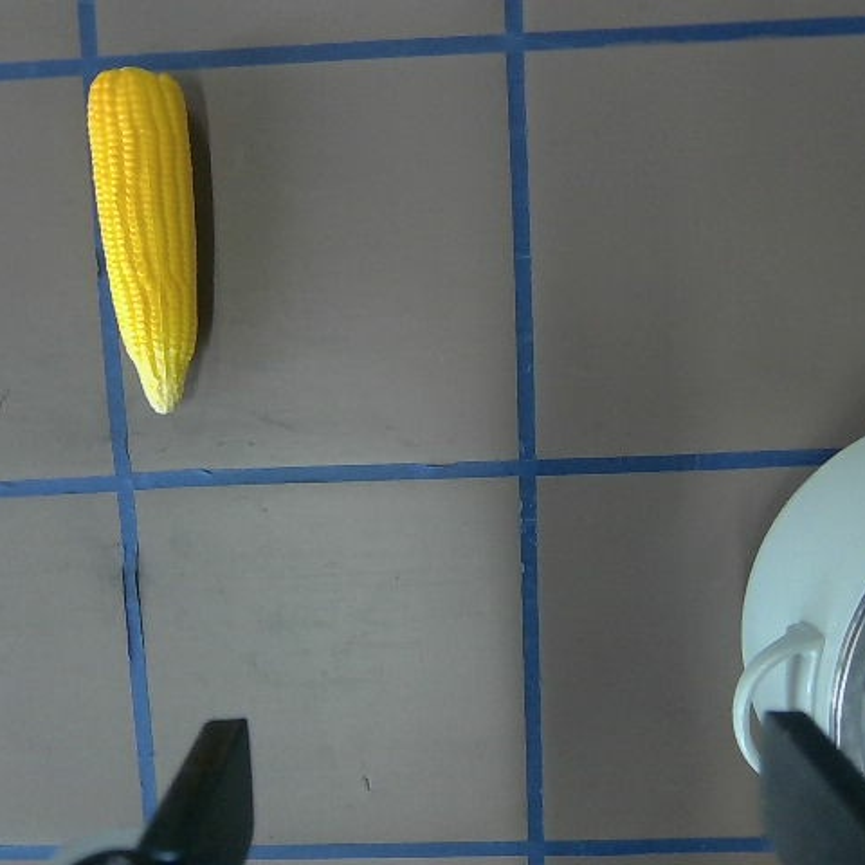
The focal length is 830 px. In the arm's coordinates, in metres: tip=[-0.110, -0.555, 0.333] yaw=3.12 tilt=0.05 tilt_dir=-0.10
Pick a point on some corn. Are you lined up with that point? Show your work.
Corn: pixel (137, 121)
Going straight down, the gripper lands at: (482, 476)
Offset right in the image: about -0.178 m
Offset up in the image: about 0.192 m
Image right, in the arm's axes = (cos(yaw), sin(yaw)) = (cos(3.12), sin(3.12)) = (-1.000, 0.022)
Image up, in the arm's axes = (-sin(yaw), cos(yaw)) = (-0.022, -1.000)
Move = offset right * image right + offset up * image up = -0.178 * (-1.000, 0.022) + 0.192 * (-0.022, -1.000) = (0.174, -0.196) m
New position = tip + move = (-0.110, -0.555) + (0.174, -0.196) = (0.064, -0.751) m
Length of the move = sqrt(0.174^2 + (-0.196)^2) = 0.262 m
Lined up (within 0.02 m)? 0.262 >= 0.02, so no
